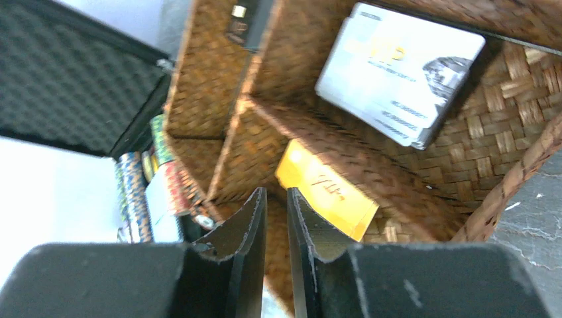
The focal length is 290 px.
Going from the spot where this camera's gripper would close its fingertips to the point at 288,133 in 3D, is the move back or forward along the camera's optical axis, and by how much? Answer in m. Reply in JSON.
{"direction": "forward", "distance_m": 0.019}

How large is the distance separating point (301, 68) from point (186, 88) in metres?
0.126

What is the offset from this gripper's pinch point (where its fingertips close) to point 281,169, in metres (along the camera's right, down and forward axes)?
(0.003, -0.009, 0.102)

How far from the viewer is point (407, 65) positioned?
0.174 metres

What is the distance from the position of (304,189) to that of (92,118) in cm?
38.5

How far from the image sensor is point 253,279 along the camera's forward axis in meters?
0.081

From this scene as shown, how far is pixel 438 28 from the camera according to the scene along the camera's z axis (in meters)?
0.162

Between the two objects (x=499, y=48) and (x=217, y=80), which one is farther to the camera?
(x=217, y=80)

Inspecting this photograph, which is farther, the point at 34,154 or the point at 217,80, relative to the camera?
the point at 34,154

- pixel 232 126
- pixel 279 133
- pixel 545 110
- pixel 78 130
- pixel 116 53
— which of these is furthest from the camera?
pixel 78 130

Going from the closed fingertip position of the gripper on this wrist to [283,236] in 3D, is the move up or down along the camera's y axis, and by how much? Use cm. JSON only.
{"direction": "down", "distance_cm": 4.6}

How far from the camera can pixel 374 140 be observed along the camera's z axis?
8.38 inches

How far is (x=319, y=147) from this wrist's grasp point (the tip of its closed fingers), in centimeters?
3.7

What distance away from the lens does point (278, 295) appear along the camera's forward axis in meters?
0.183

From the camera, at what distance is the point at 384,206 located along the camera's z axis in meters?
0.133

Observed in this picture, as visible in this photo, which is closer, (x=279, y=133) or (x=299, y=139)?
(x=299, y=139)

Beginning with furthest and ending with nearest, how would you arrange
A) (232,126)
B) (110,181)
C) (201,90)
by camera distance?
1. (110,181)
2. (201,90)
3. (232,126)

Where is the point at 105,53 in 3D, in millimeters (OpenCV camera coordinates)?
(-201, -123, 326)

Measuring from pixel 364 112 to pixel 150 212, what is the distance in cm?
38.2

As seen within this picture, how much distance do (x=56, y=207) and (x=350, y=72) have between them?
612 mm

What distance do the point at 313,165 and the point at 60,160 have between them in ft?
1.712

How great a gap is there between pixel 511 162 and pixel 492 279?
0.162m

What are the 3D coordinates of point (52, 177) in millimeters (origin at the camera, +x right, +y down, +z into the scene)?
(-419, 33, 522)

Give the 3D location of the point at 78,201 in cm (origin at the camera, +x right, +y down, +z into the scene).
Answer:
(-40.5, 8.4, 57.2)

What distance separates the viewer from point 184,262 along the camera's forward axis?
35 mm

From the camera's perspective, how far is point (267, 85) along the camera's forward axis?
0.205 metres

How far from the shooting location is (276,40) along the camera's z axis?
190 millimetres
